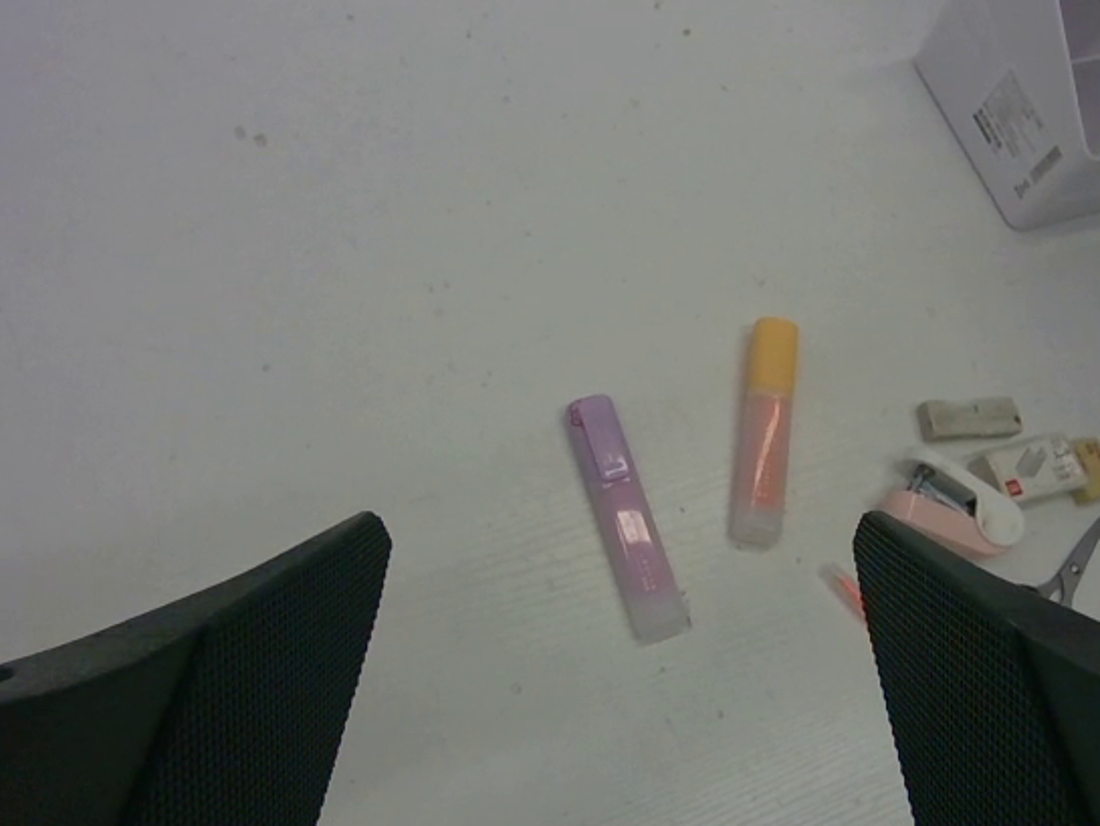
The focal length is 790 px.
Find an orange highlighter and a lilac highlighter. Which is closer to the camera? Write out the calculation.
Orange highlighter: at (774, 350), depth ≈ 40.1 cm
Lilac highlighter: at (652, 600), depth ≈ 35.5 cm
Depths: 35.5 < 40.1
Closer to the camera: lilac highlighter
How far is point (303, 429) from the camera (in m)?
0.36
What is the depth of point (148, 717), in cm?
7.9
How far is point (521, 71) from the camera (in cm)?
45.5
